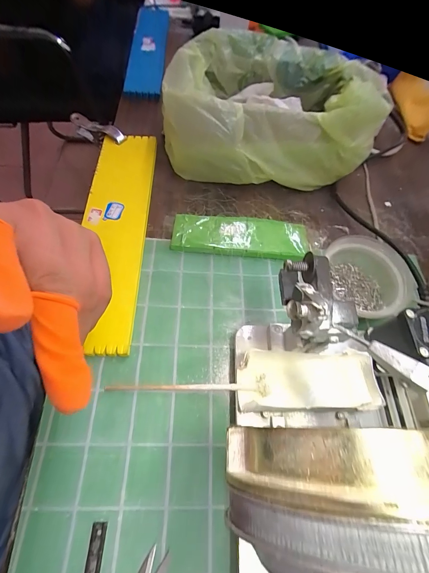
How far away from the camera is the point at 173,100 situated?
362mm

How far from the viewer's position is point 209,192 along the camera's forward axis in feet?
1.356

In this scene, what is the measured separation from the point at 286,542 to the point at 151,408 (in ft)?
0.664

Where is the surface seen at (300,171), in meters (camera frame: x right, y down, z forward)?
(0.123, -0.164, 0.394)

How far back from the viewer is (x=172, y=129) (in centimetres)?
37.3

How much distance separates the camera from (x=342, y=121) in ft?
1.099

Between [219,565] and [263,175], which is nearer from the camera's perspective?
[219,565]

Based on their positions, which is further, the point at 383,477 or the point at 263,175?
the point at 263,175

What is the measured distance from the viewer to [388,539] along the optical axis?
82 millimetres

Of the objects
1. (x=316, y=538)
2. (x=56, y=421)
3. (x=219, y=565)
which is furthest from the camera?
(x=56, y=421)

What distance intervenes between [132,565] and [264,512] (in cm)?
20.5

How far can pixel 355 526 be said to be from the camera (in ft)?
0.278

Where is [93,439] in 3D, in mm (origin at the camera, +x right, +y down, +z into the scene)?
(-113, 143, 258)

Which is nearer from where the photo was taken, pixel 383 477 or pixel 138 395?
pixel 383 477

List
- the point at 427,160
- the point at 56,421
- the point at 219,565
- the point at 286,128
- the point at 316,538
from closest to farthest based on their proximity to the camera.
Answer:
the point at 316,538
the point at 219,565
the point at 56,421
the point at 286,128
the point at 427,160

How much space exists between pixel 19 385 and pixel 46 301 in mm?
280

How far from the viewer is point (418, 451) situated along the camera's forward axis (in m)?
0.099

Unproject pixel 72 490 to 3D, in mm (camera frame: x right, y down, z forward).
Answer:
(-125, 178, 242)

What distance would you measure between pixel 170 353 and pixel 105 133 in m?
0.370

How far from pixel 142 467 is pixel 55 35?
1007 millimetres

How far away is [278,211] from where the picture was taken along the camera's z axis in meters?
0.407

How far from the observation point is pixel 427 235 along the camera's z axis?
0.407 m
